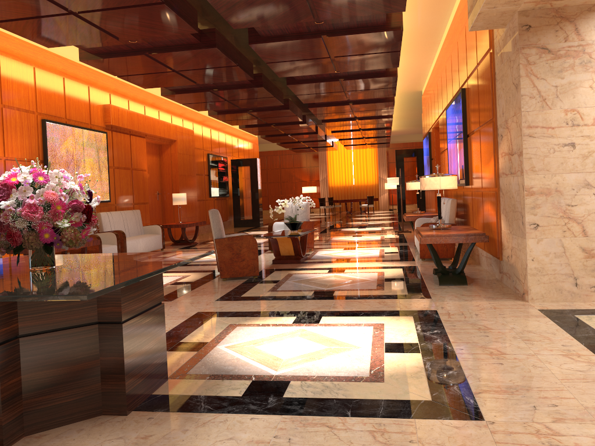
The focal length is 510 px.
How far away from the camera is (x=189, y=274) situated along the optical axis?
7665mm

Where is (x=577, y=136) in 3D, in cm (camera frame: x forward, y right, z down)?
(474, 258, -61)

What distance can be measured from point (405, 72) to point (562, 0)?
912cm

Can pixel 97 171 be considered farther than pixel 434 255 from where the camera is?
Yes

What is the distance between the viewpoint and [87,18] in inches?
237

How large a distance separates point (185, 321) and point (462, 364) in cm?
254

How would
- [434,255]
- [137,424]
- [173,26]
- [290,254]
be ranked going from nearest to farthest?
[137,424], [434,255], [173,26], [290,254]

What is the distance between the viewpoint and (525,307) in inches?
184

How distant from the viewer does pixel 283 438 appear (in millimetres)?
2367

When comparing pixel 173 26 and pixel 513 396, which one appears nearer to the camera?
pixel 513 396

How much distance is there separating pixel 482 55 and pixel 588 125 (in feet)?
6.35

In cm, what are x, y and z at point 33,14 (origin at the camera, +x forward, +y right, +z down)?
(581, -298, -212)

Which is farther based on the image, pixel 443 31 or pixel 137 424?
pixel 443 31

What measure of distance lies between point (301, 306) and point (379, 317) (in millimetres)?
919

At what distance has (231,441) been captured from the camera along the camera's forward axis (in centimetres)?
237

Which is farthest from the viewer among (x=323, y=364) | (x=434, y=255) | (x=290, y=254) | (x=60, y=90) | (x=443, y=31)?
(x=443, y=31)

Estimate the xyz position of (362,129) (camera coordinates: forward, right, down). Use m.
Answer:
(18.55, 2.33, -2.62)

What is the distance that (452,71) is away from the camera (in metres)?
8.93

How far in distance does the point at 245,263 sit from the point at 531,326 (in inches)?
151

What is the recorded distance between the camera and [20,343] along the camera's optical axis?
2.50 meters

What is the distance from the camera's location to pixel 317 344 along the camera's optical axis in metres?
3.83

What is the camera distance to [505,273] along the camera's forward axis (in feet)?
18.9

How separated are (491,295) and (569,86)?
214cm
